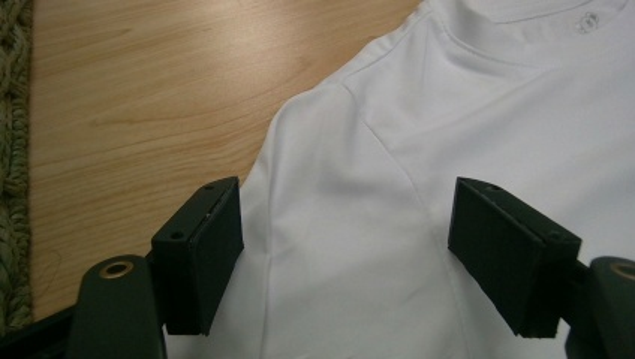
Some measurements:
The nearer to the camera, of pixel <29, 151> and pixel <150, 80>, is pixel <29, 151>.
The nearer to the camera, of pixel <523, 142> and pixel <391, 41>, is pixel <523, 142>.
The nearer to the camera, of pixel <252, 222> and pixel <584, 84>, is pixel <252, 222>.
